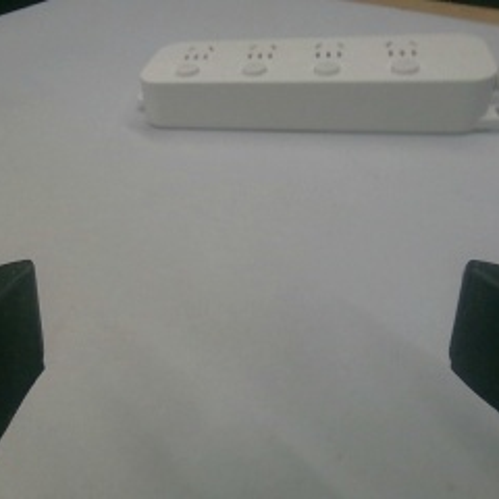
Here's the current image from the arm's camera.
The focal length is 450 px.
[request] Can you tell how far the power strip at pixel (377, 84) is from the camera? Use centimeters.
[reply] 24.2
